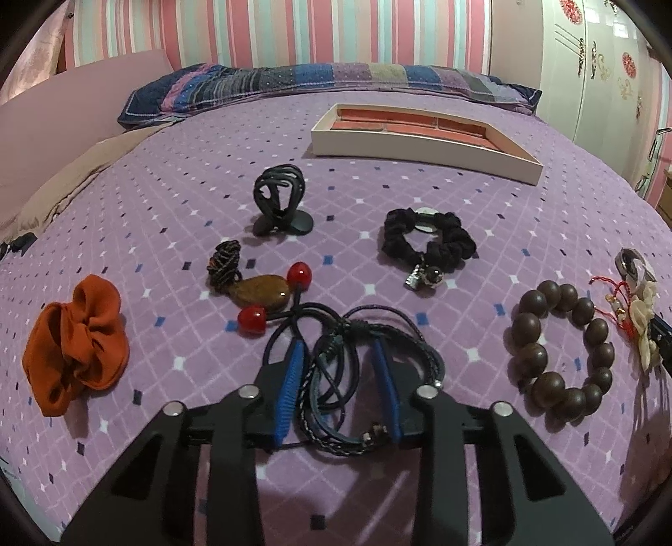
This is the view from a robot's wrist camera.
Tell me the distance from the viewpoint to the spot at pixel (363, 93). ~82.7 cm.
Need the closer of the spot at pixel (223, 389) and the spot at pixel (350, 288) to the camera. The spot at pixel (223, 389).
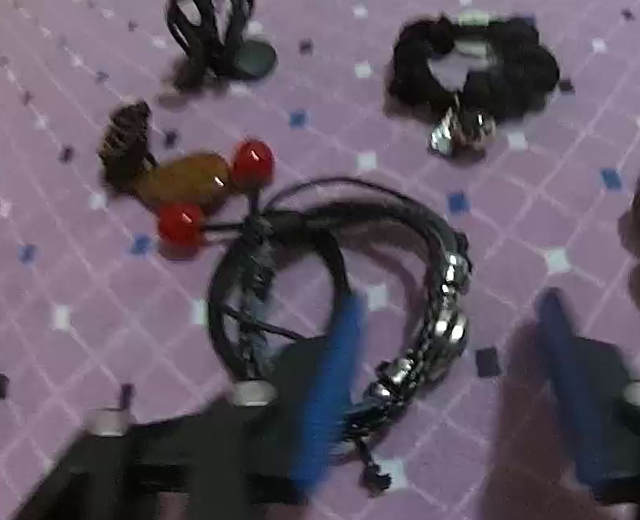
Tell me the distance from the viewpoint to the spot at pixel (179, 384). ~13.9 cm.
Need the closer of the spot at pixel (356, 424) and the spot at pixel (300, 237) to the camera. The spot at pixel (356, 424).
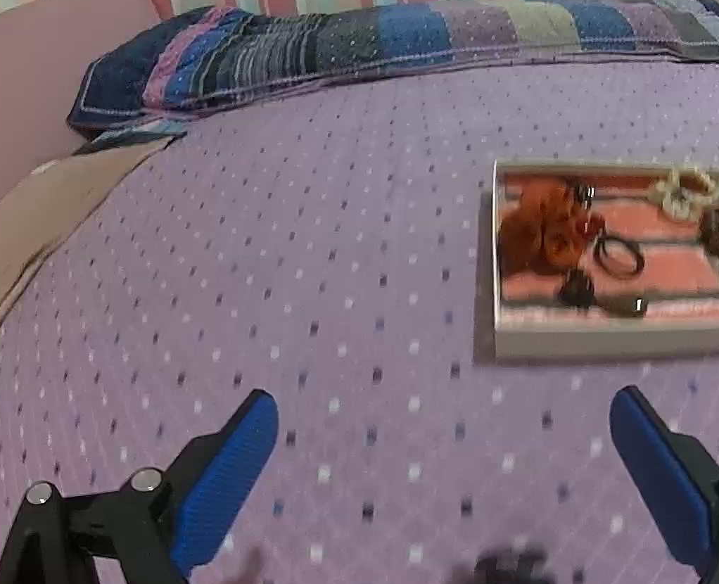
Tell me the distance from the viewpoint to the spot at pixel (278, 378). ~31.3 cm.
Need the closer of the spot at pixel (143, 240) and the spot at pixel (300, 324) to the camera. The spot at pixel (300, 324).
